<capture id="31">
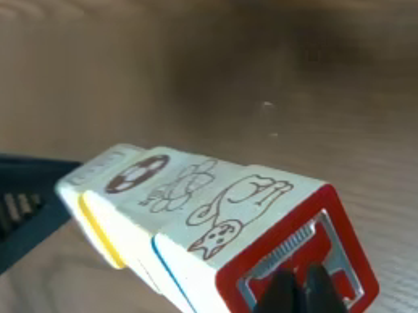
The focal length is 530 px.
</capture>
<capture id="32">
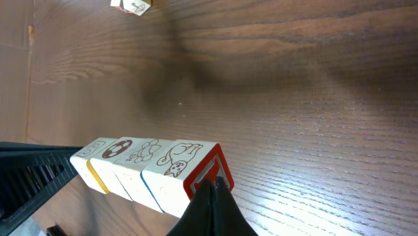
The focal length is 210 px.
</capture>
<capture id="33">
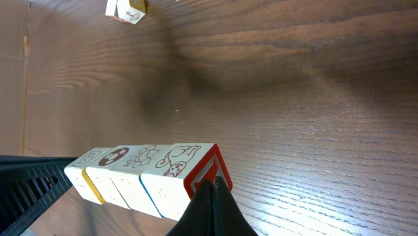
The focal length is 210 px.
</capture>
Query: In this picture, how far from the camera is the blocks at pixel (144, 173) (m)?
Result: Approximately 0.105 metres.
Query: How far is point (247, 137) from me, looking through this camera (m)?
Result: Approximately 0.216 metres.
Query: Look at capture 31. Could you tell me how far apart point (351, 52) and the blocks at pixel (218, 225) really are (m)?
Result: Approximately 0.158 metres.
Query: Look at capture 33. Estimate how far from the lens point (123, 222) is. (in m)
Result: Approximately 0.353 metres.
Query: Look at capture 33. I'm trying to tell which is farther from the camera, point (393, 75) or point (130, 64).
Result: Point (130, 64).
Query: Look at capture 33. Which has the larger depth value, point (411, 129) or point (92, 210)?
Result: Point (92, 210).
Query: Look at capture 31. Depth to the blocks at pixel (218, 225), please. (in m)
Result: Approximately 0.113 metres.
